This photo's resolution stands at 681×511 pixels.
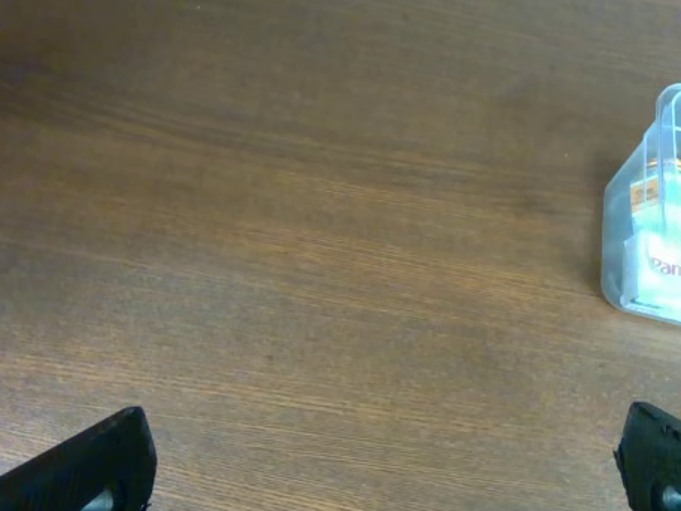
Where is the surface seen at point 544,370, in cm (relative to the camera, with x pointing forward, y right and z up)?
(31.0, 13.7, -7.7)

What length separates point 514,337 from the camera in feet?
1.049

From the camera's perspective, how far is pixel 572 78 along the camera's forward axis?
41.6 centimetres

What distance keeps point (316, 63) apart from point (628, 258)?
292 mm

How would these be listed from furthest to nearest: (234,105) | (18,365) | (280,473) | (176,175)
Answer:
(234,105) > (176,175) > (18,365) > (280,473)

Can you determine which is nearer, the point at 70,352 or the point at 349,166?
the point at 70,352

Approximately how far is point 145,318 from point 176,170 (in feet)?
0.372

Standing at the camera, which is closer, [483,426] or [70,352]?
[483,426]

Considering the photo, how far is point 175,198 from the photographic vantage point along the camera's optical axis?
0.363 m

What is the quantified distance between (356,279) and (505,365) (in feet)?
0.382

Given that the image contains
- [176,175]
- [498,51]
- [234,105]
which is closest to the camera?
[176,175]

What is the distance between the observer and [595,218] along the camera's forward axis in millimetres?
357

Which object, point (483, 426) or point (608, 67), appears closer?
point (483, 426)

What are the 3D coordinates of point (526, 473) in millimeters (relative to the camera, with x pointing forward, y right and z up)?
(285, 115, -134)

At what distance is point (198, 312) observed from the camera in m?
0.328

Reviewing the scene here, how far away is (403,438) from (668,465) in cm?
23.5

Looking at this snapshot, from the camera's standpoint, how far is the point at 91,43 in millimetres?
423

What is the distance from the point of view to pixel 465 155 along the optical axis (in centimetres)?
38.0

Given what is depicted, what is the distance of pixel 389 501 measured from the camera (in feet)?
0.921

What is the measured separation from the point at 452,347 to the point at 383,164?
0.150m

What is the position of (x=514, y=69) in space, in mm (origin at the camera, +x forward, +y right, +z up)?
(419, 156, 167)

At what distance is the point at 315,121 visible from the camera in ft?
1.286

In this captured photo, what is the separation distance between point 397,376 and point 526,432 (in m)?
0.090
